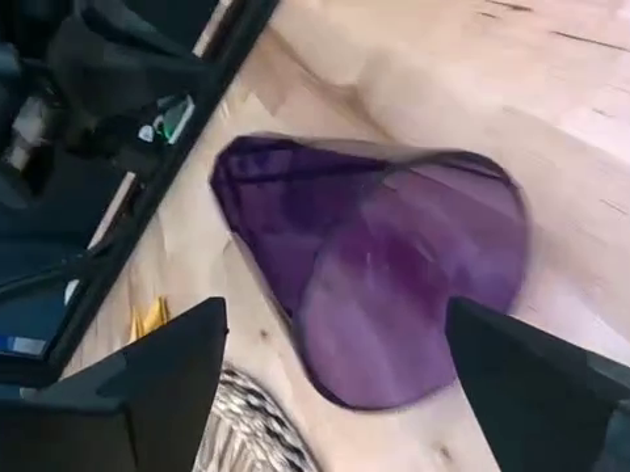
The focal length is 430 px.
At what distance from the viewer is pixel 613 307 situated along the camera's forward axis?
0.137 metres

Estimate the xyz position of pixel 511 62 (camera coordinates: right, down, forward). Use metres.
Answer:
(0.088, -0.078, 0.195)

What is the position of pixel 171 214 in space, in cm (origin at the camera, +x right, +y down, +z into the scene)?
(-15.6, -2.3, 45.3)

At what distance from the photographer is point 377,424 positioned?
186 millimetres

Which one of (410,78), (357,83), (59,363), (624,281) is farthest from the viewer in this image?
(59,363)

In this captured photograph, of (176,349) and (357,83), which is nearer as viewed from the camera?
(176,349)

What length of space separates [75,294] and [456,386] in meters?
0.556

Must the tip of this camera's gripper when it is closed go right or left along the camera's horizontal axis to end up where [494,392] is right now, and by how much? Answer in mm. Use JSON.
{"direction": "right", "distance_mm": 31}

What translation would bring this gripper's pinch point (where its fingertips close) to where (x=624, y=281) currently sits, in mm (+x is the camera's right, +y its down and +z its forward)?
(92, -5, 28)

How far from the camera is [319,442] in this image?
0.674 feet

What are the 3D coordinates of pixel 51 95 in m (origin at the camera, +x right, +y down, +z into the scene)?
(-0.140, -0.075, 0.217)

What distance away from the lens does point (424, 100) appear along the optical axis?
0.227 meters

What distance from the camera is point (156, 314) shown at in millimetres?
378

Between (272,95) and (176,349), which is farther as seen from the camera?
(272,95)

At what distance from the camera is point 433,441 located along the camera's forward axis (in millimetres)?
165

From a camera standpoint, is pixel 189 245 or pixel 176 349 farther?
pixel 189 245

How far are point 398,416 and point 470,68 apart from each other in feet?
0.544

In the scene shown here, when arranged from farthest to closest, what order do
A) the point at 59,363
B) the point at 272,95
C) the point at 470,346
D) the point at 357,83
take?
the point at 59,363, the point at 272,95, the point at 357,83, the point at 470,346

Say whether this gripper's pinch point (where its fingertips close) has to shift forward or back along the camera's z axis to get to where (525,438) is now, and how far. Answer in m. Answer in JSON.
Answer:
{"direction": "back", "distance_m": 0.032}

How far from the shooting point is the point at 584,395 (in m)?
0.063

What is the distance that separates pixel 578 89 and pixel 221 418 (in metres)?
0.254

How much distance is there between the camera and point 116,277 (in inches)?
20.63

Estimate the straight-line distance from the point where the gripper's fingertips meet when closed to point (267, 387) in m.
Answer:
0.156

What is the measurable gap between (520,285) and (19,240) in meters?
1.442

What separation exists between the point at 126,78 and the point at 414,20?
6.66 inches

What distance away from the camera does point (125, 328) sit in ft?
1.488
